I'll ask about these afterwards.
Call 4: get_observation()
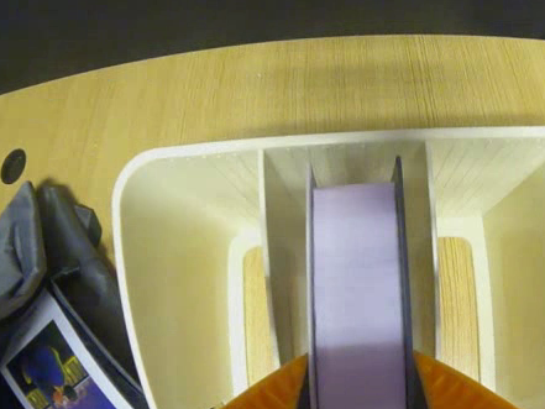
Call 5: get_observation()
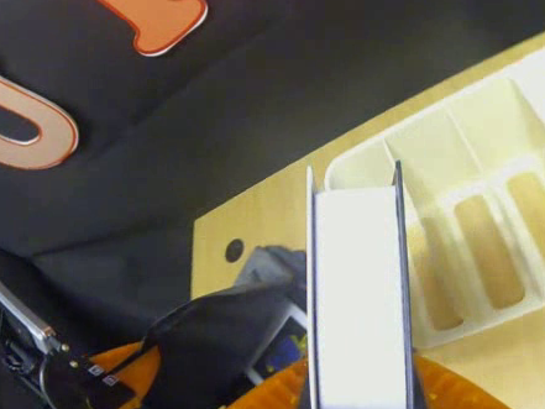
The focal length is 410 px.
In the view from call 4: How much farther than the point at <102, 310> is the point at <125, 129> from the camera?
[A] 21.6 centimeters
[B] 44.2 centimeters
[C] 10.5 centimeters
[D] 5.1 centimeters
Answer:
C
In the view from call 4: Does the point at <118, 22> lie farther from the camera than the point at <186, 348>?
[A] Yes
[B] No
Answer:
A
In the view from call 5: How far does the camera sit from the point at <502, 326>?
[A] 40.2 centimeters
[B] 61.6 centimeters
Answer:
A
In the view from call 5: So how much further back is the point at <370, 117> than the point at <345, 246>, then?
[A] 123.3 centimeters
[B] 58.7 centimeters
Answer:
B
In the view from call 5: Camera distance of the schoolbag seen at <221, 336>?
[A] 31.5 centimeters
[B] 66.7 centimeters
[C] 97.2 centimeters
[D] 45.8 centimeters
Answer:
D
